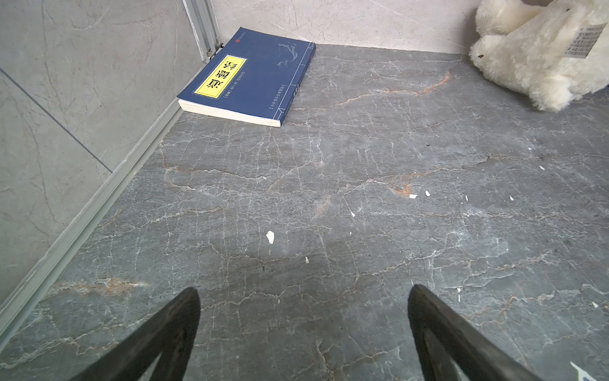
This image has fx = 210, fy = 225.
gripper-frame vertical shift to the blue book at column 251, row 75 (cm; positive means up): 7.6
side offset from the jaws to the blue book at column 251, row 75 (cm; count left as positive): 6.9
